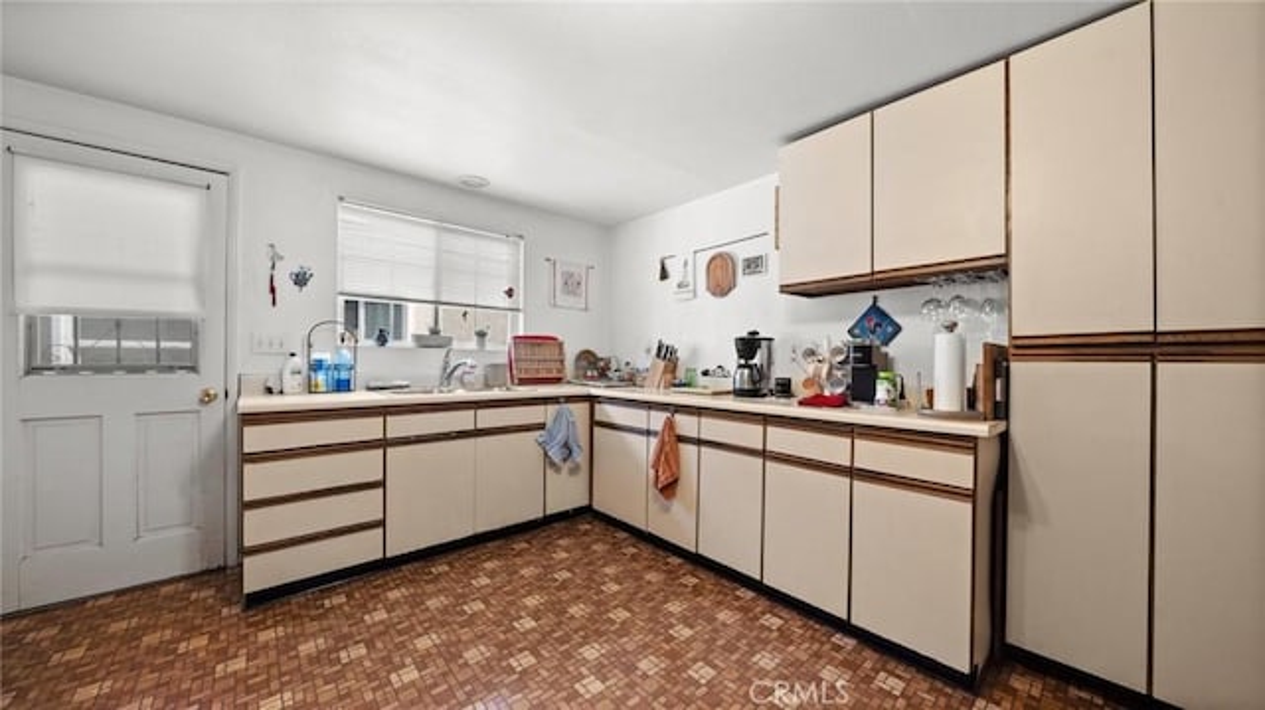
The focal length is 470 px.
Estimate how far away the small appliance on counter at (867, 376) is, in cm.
236.5
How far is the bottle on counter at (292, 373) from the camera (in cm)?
275.0
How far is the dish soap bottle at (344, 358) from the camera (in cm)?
288.5
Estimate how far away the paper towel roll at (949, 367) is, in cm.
191.2
